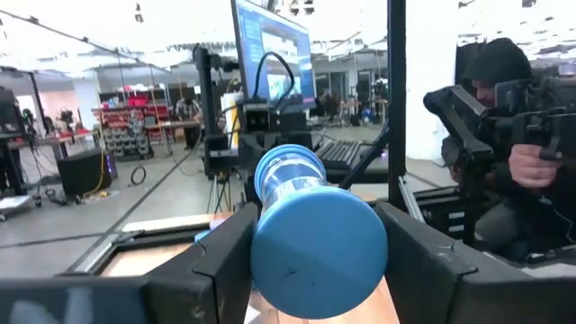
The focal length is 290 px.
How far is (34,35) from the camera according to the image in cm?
424.3

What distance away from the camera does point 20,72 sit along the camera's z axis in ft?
13.72

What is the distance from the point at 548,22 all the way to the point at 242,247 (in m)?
5.93

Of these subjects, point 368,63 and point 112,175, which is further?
point 368,63

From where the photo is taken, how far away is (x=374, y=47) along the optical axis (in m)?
5.00

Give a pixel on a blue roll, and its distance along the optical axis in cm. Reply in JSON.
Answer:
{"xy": [310, 229], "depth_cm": 8.7}

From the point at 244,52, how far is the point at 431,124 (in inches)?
140.28

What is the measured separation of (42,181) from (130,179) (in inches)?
42.12

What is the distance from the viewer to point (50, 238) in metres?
2.76

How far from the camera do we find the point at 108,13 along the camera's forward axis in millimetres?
4485

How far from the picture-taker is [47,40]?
14.122 feet

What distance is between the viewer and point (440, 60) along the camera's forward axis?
3.79 metres

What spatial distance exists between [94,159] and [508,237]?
4431mm

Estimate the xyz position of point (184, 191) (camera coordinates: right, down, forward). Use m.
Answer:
(-1.401, 0.352, 3.857)

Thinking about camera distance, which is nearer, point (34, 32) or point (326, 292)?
point (326, 292)

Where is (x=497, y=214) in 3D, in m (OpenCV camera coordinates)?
(0.818, 0.198, 1.141)

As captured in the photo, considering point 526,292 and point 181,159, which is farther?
point 181,159

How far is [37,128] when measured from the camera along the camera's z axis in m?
3.89
